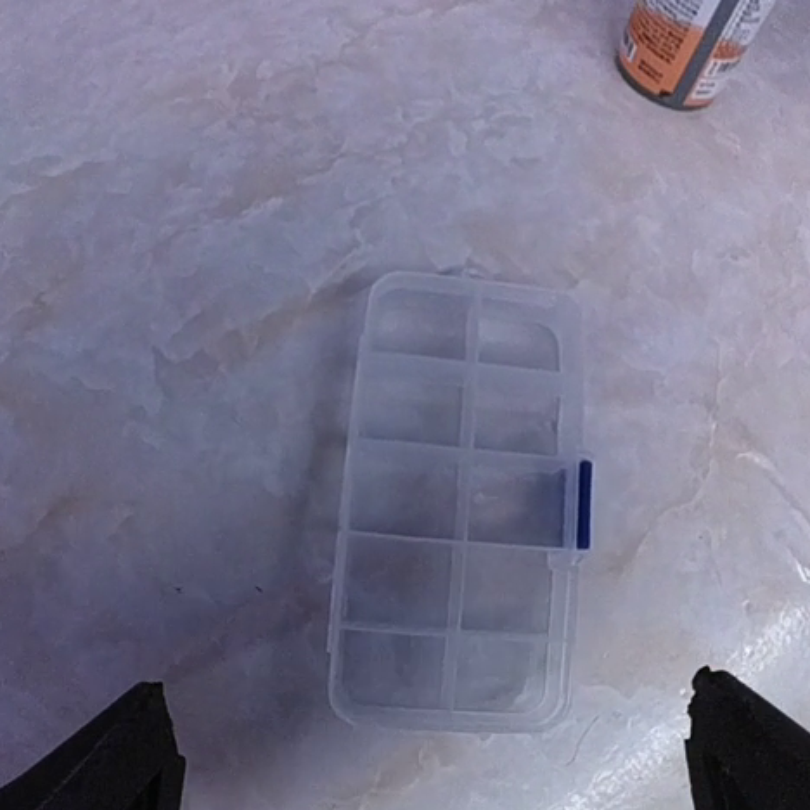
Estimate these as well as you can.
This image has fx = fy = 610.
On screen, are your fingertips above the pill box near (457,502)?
no
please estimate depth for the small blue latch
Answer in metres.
0.170 meters
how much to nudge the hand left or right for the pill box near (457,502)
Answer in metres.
0.009 meters right
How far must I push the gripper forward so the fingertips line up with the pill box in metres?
0.090 meters
